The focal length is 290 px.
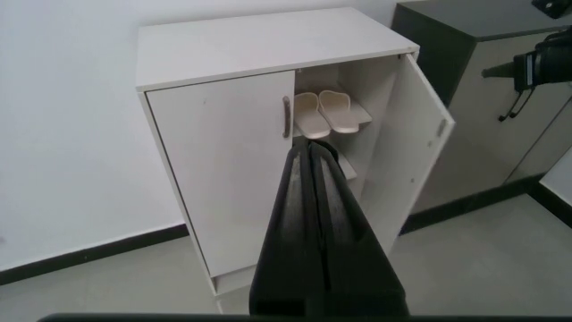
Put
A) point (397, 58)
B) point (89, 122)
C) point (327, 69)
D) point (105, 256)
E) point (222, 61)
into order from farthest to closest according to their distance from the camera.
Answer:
point (105, 256)
point (327, 69)
point (89, 122)
point (397, 58)
point (222, 61)

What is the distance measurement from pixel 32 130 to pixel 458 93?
105.6cm

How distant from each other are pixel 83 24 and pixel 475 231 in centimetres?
150.4

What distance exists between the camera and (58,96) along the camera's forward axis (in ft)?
2.242

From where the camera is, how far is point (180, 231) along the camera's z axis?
44.43 inches

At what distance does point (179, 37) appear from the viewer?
0.576 meters

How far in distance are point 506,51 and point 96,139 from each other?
1.051 metres

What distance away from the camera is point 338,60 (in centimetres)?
52.5

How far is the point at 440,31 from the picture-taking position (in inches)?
27.77

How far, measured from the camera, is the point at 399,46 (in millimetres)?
562

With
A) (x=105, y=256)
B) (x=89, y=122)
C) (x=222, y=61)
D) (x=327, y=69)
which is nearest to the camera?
(x=222, y=61)

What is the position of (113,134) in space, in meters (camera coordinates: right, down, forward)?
(-0.465, -0.082, 0.787)

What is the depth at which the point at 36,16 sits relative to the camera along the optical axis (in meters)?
0.579

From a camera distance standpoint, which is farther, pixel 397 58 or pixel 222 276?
pixel 222 276

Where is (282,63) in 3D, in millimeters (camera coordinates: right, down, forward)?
(-4, -171, 494)

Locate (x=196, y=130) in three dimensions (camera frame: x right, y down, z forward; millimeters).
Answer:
(-157, -61, 514)

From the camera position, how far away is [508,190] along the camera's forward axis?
1325mm

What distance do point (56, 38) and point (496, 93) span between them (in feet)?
3.478

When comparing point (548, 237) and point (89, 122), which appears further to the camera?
point (548, 237)

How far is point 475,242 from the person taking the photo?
1.205 m

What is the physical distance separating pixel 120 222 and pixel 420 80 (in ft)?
3.343

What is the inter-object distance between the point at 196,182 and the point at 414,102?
48.2 centimetres

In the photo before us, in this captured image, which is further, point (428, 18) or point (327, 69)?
point (327, 69)
